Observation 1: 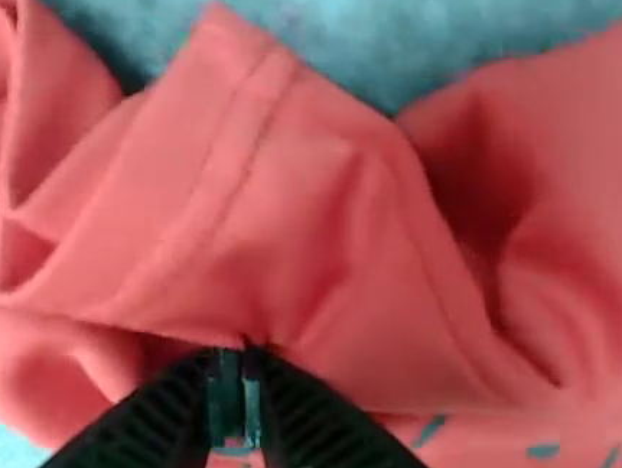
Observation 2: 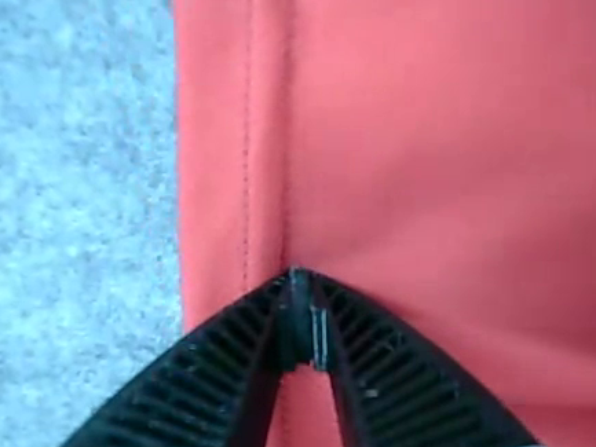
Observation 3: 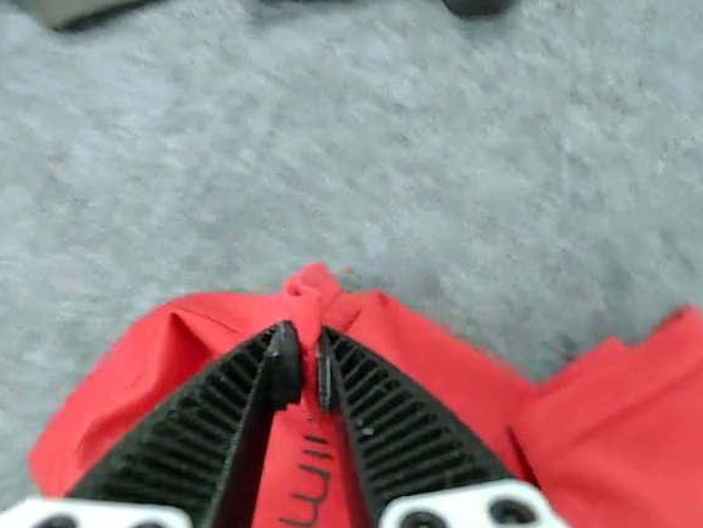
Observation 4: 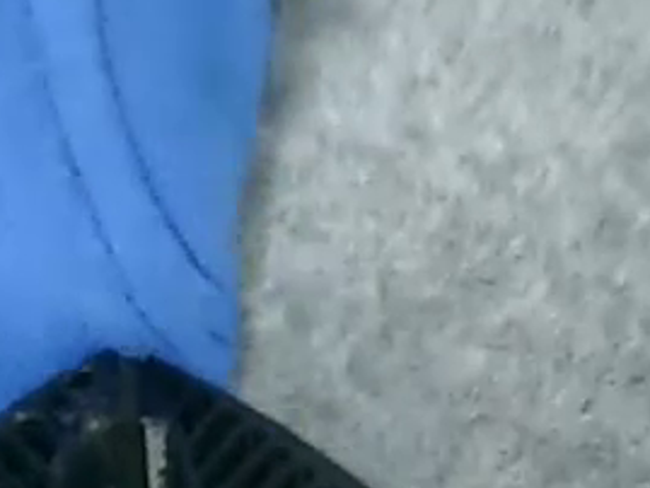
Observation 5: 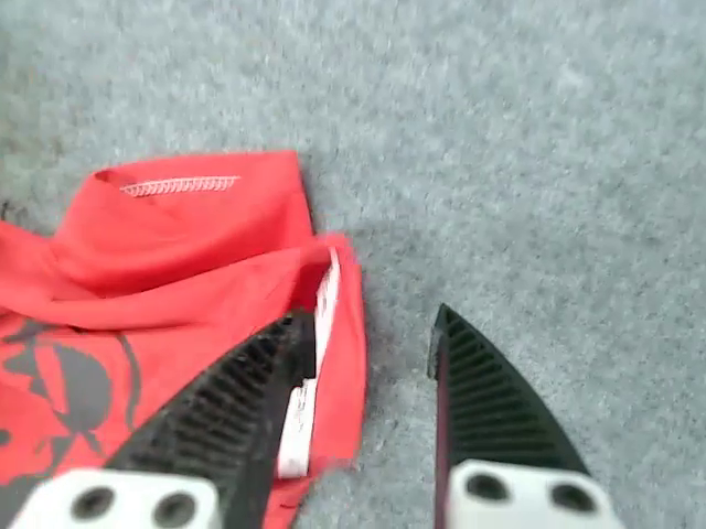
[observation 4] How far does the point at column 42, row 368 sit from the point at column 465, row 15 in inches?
Around 2.4 inches.
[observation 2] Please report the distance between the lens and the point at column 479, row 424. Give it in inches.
Close to 3.5 inches.
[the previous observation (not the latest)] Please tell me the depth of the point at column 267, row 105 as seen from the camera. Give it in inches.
About 4.6 inches from the camera.
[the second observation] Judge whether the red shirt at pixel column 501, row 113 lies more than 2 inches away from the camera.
Yes
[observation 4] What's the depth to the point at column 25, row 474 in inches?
The camera is 4.2 inches from the point at column 25, row 474.
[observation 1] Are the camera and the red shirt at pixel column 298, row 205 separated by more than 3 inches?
Yes
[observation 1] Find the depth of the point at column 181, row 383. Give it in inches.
It's about 4.5 inches away.
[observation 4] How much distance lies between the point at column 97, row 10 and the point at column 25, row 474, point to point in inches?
It comes to 1.9 inches.
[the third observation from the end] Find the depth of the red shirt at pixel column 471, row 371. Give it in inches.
It's 7.4 inches away.
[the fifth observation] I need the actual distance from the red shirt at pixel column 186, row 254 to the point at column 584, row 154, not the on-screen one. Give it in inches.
Roughly 7.6 inches in a straight line.
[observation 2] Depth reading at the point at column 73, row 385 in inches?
The camera is 6.2 inches from the point at column 73, row 385.
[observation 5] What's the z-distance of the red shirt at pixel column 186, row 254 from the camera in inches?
Depth: 9.0 inches.
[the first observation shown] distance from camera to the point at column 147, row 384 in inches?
The point at column 147, row 384 sits about 4.5 inches away.
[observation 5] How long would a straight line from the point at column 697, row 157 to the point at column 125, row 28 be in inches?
Best guess: 11.0 inches.
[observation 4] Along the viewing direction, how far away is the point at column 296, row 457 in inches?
It's about 4.3 inches away.
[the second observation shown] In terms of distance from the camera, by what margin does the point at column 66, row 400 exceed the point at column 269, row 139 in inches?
1.2 inches, approximately.
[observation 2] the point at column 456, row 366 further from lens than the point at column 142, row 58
No
